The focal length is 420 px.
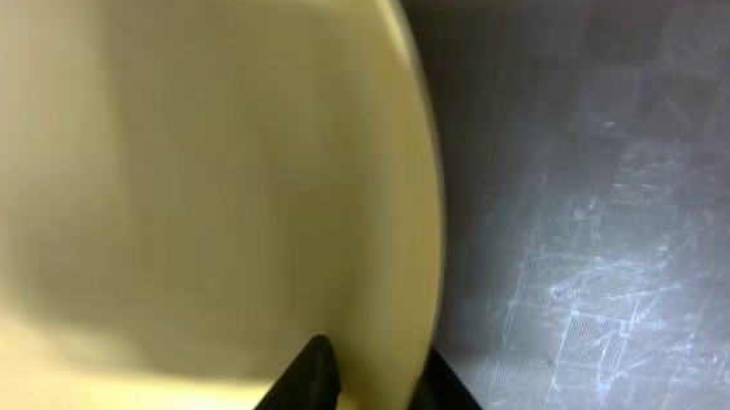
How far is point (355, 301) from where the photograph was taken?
90 mm

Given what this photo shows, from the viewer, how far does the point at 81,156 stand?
0.296 feet

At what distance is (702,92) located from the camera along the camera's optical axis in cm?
7.8

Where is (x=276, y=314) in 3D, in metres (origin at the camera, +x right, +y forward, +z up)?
(-0.020, 0.095, -0.025)

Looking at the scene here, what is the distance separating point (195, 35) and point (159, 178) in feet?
0.100

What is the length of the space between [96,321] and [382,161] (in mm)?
80

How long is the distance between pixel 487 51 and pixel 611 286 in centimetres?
5.6

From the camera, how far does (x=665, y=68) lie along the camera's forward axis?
0.254ft

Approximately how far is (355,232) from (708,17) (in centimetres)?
7.5

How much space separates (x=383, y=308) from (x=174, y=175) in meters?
0.052

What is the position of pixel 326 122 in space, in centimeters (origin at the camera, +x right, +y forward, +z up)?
(-0.7, 8.2, 1.6)

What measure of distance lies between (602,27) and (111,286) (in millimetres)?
117

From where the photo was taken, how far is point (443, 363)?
0.077 metres

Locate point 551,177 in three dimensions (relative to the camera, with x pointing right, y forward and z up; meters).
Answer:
(0.037, 0.085, 0.006)

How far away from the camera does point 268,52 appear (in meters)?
0.080

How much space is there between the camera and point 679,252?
0.282 ft

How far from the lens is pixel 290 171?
8.6 cm

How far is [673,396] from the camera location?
0.094 meters
